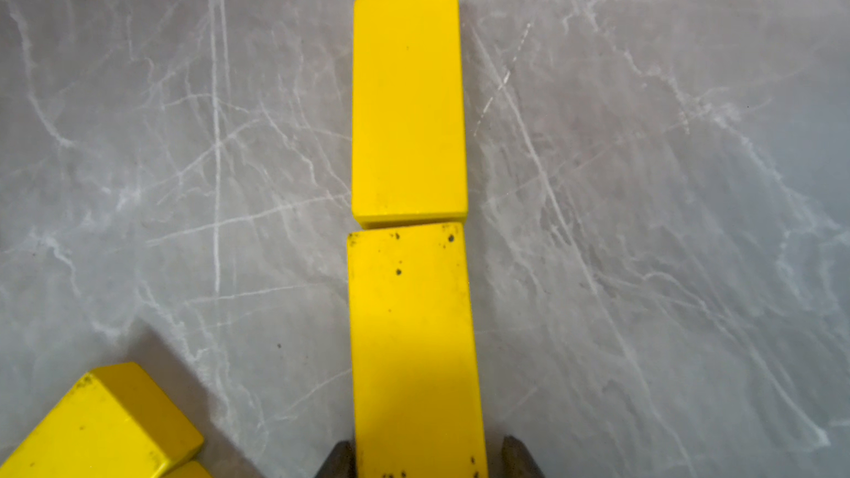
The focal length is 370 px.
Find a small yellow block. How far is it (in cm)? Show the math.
Pixel: (410, 154)
Edge pixels: (351, 112), (463, 108)
Apparent size = √((463 − 351)² + (112 − 108)²) = 112 px
True size ≈ 3.1 cm
Distance = focal length × true size / apparent size = 370 × 3.1 / 112 = 10.2 cm
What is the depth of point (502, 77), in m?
0.119
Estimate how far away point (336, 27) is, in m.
0.123
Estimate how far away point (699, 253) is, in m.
0.109
